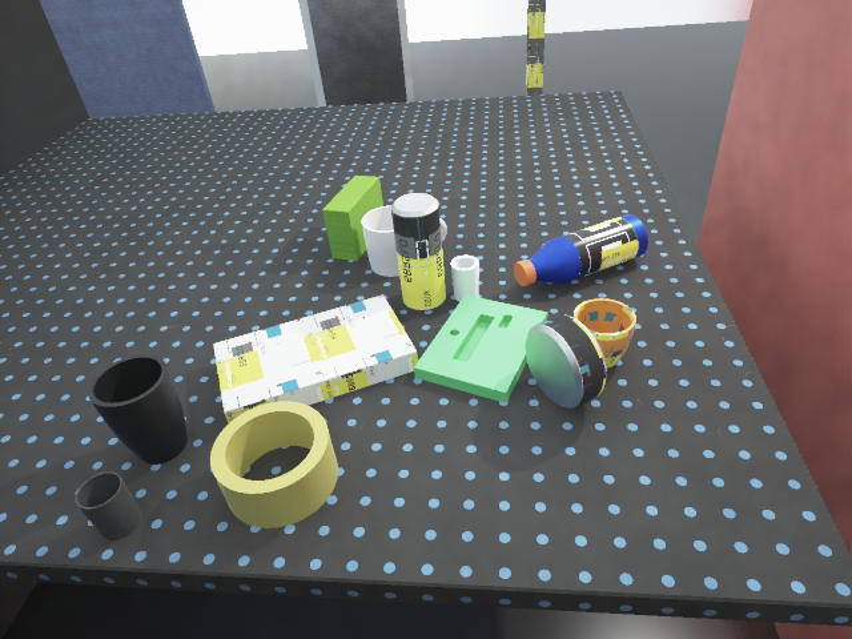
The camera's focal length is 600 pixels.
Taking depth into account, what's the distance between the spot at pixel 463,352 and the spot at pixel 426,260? 11.2 centimeters
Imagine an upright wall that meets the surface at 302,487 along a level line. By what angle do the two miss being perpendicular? 90°
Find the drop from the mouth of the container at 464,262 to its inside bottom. 4.4 centimeters
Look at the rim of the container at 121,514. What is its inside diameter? 3.3 centimeters
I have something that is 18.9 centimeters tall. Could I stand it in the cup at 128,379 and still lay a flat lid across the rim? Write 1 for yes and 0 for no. 0
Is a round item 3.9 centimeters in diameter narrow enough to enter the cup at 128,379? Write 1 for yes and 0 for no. 1
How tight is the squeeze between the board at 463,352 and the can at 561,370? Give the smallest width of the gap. 1.1 centimeters
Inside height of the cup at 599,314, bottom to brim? 5.0 centimeters
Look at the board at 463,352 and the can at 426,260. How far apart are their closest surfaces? 2.4 centimeters
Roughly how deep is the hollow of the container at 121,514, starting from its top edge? 4.0 centimeters
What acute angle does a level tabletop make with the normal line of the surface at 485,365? 90°
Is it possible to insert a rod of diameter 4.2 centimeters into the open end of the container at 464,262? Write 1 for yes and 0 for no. 0
